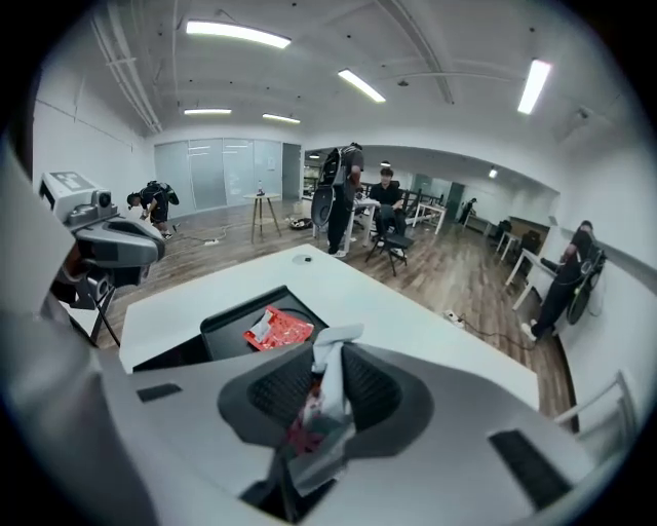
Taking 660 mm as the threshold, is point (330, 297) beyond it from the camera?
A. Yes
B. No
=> B
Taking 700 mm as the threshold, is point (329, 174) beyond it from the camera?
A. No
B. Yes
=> B
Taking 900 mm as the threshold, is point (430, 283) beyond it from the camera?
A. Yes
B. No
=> A
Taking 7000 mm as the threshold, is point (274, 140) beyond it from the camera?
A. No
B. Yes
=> A
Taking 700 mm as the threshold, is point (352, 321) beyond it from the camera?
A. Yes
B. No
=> B
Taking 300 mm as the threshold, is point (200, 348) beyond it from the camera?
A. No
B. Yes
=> A
